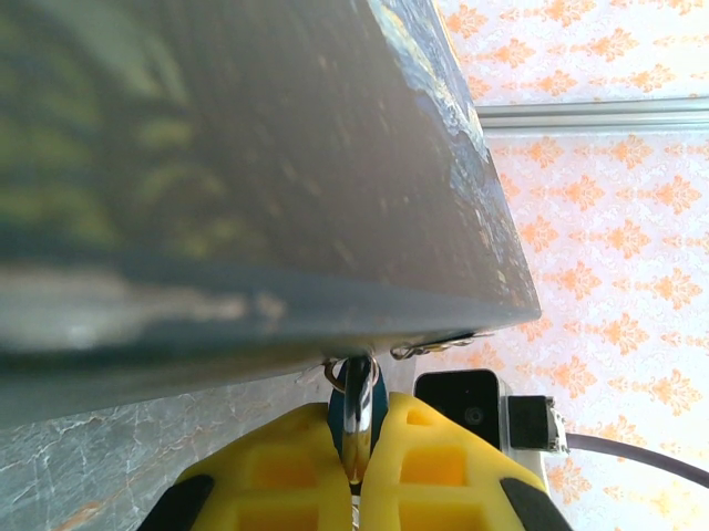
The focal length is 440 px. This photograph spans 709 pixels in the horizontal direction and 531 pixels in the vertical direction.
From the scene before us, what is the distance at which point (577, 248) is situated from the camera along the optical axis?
2.185 feet

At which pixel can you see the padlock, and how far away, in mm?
(337,410), 82 mm

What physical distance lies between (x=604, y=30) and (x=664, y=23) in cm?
6.3

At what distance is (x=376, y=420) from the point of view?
8.2 cm

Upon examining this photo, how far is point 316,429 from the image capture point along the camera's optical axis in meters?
0.078

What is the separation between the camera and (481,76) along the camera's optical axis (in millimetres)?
673

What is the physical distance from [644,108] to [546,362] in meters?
0.413

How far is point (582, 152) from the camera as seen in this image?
697 mm

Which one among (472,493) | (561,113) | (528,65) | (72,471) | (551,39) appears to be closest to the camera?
(472,493)

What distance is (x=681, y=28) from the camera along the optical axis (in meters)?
0.528

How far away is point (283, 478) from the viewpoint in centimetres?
7.1

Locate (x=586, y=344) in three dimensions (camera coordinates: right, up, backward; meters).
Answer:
(0.346, -0.114, -0.630)

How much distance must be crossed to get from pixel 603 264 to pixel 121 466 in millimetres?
681

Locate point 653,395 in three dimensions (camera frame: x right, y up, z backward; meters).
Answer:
(0.415, -0.176, -0.589)

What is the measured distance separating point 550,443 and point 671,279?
0.570m

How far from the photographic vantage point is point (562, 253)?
0.671 m

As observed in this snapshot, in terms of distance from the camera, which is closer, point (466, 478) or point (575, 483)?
point (466, 478)

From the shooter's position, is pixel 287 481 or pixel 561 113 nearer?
pixel 287 481
